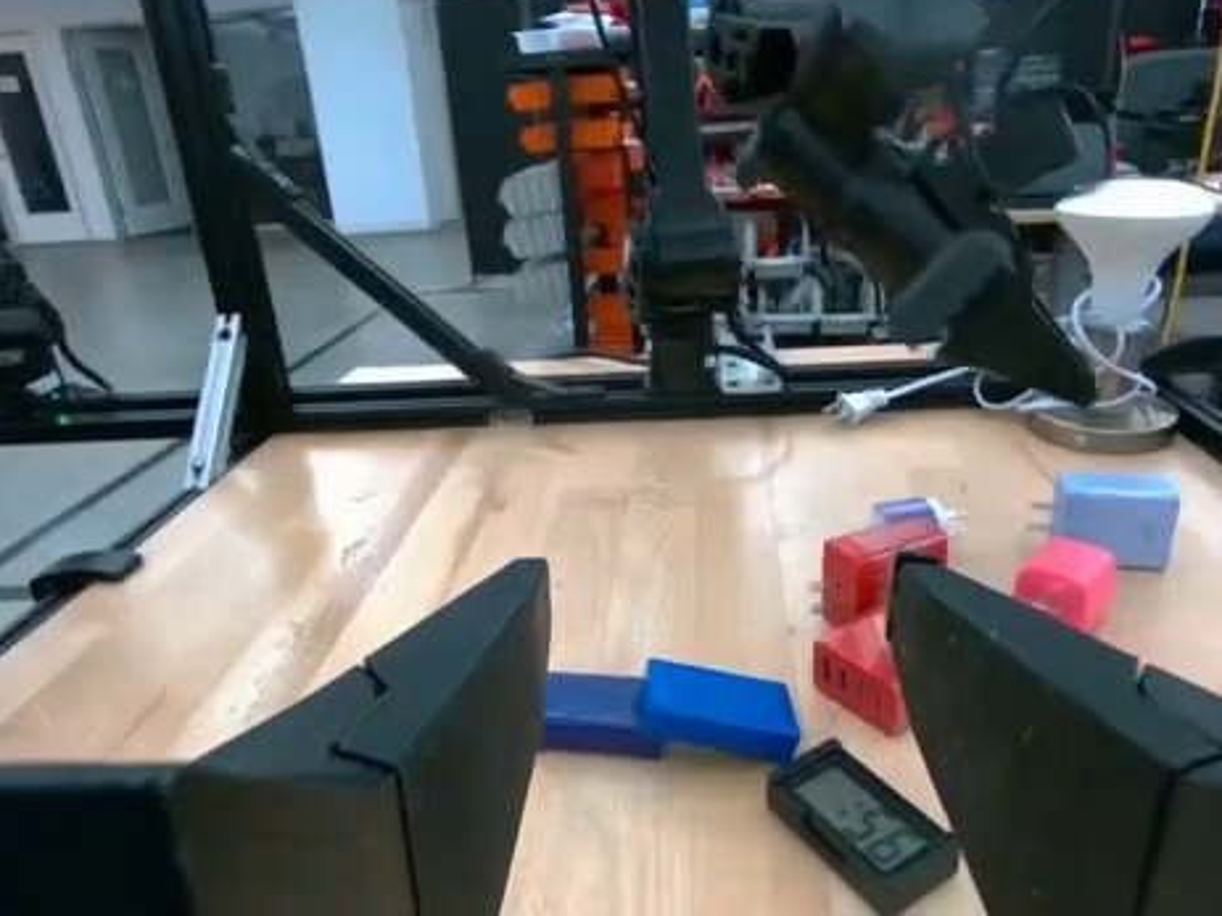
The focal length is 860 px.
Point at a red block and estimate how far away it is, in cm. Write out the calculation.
Location: (1067, 576)
Edge pixels: (1032, 559), (1111, 600)
Span in the image = sqrt((1111 - 1032)^2 + (600 - 559)^2) = 89 px
Actual span ≈ 4.3 cm
Depth = focal length * actual span / span in the image = 860 * 4.3 / 89 = 41.6 cm
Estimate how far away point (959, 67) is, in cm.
35.4
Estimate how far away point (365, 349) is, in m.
3.324
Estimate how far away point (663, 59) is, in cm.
61.6
